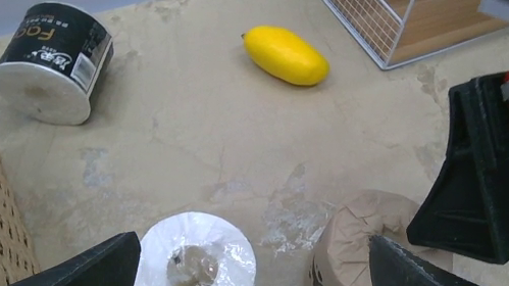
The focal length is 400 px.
Q1. To switch this shot from landscape to portrait, suppose you rotate it a quarter turn to the left, counterclockwise. Would the yellow fruit seen at x=285, y=55 then sit above or below the roll seen at x=47, y=73?
[A] above
[B] below
A1. [A]

Q2. Moving the roll seen at x=47, y=73 which way, right or left, would make it less off-centre in the picture?
[A] left
[B] right
A2. [B]

